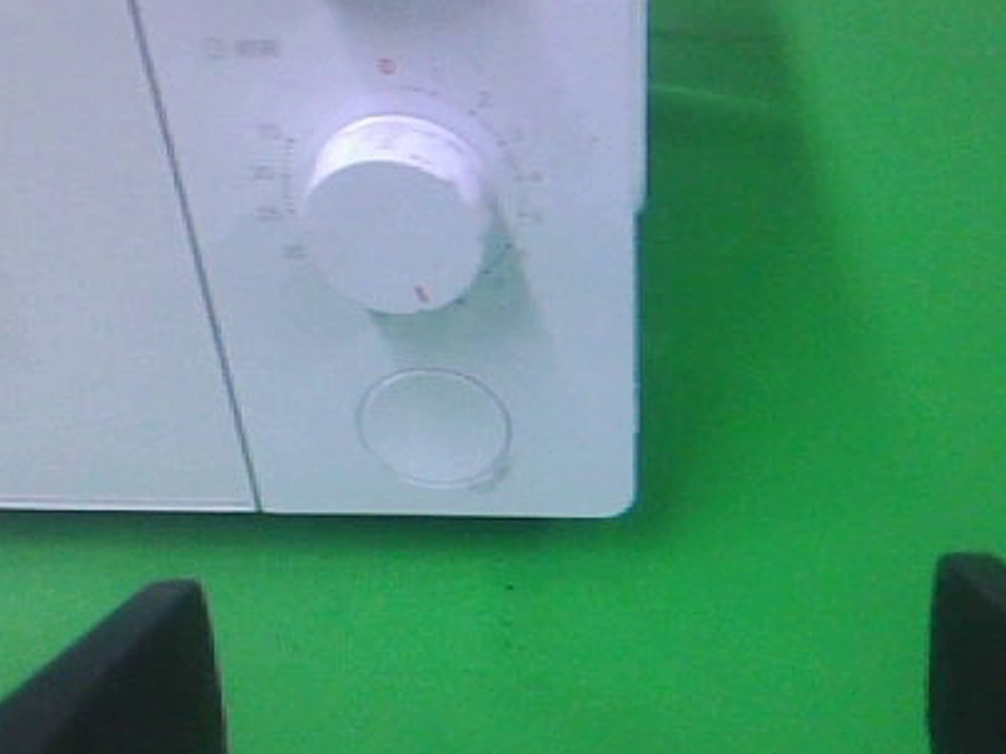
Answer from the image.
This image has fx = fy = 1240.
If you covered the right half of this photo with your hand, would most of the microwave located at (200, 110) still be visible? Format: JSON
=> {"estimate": "yes"}
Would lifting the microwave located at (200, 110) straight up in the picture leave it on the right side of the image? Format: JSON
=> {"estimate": "no"}
